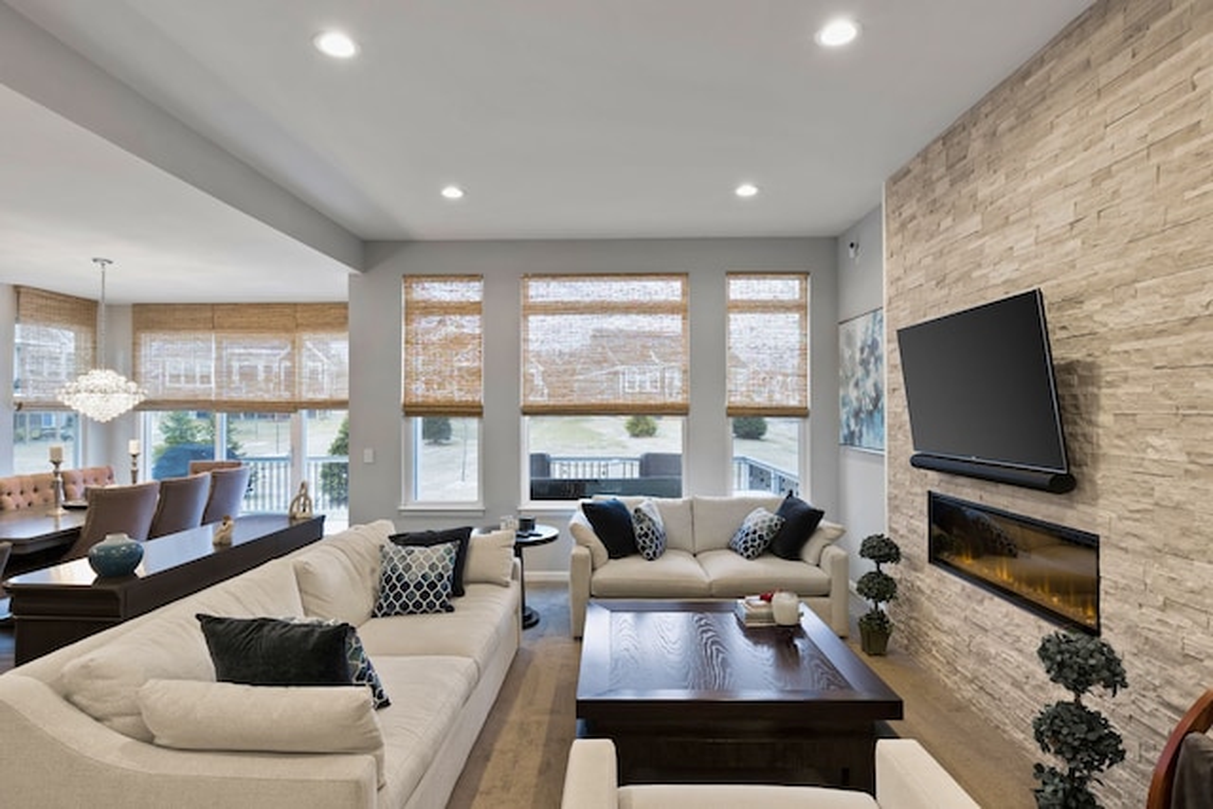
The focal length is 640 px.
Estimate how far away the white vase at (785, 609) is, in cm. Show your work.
Edges: (785, 591), (785, 626)
Actual span ≈ 17.6 cm
Span in the image = 626 - 591 = 35 px
Depth = focal length · actual span / span in the image = 640 · 17.6 / 35 = 321.8 cm
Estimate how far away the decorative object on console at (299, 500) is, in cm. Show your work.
Edges: (300, 481), (300, 520)
Actual span ≈ 27.2 cm
Span in the image = 520 - 481 = 39 px
Depth = focal length · actual span / span in the image = 640 · 27.2 / 39 = 446.4 cm
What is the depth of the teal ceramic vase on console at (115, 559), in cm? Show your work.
Edges: (87, 556), (144, 556)
Actual span ≈ 24.4 cm
Span in the image = 144 - 87 = 57 px
Depth = focal length · actual span / span in the image = 640 · 24.4 / 57 = 274.0 cm
